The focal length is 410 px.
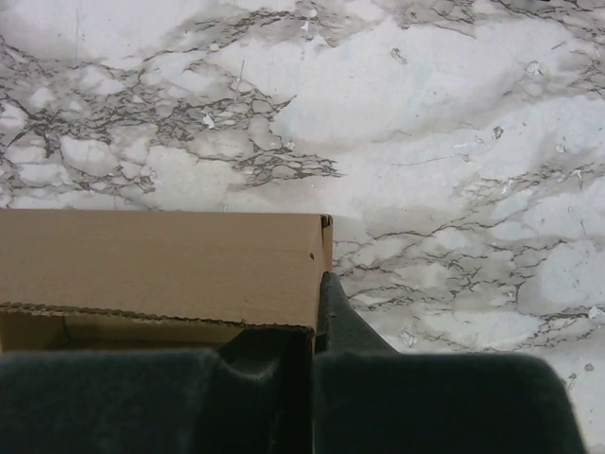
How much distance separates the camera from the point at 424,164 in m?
0.257

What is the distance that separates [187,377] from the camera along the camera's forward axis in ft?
0.109

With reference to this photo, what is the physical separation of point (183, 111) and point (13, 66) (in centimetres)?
11.6

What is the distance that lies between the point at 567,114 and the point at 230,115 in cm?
21.5

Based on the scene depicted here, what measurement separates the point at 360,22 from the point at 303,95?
0.189ft

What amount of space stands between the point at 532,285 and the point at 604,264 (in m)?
0.048

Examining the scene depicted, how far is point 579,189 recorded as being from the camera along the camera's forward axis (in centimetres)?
24.8

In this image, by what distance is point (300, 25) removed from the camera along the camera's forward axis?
0.852ft

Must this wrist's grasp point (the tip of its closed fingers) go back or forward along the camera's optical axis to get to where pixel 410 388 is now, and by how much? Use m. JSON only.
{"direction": "back", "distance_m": 0.118}

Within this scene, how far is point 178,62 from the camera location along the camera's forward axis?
0.269 meters

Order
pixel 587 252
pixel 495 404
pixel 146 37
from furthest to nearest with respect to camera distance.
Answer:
pixel 146 37, pixel 587 252, pixel 495 404

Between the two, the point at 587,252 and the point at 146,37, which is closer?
the point at 587,252

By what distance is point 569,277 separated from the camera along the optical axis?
0.252 m

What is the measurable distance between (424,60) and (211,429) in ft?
0.864

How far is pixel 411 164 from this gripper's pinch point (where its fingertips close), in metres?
0.140

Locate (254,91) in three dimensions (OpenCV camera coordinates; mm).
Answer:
(-30, -87, 265)

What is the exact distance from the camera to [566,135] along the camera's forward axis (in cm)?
24.6

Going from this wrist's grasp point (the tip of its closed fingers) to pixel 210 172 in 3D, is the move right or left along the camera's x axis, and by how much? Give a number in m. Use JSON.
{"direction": "left", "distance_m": 0.066}

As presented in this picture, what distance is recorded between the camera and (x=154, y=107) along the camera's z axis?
273 millimetres

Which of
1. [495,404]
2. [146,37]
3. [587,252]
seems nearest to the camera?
[495,404]

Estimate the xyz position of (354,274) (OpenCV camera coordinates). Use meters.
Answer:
(0.034, 0.031, 0.266)

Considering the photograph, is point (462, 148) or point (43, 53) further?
point (43, 53)

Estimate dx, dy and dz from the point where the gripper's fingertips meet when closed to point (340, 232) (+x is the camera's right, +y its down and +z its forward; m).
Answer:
(0.019, -0.016, 0.117)

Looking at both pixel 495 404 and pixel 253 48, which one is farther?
pixel 253 48

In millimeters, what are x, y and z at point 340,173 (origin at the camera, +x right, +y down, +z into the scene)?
(25, -34, 263)

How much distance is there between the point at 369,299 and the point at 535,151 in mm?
142

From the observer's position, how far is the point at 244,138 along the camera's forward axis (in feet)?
0.880
